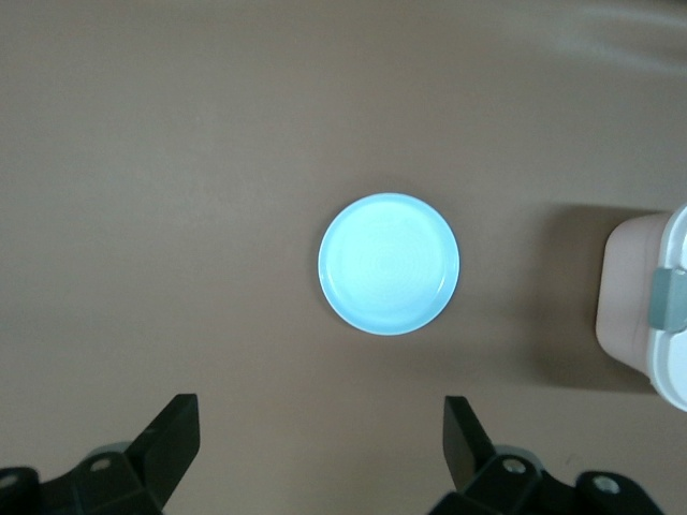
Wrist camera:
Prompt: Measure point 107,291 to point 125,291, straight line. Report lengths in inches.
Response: Around 0.9 inches, point to point.

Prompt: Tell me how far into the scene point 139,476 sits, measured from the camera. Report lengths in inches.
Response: The depth is 4.3 inches.

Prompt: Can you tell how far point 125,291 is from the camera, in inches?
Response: 21.9 inches or so.

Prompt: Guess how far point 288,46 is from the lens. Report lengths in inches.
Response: 21.5 inches from the camera.

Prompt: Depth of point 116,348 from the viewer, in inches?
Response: About 22.0 inches from the camera.

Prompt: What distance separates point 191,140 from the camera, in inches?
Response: Estimated at 21.6 inches.

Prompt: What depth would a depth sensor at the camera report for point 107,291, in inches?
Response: It's 21.8 inches away.

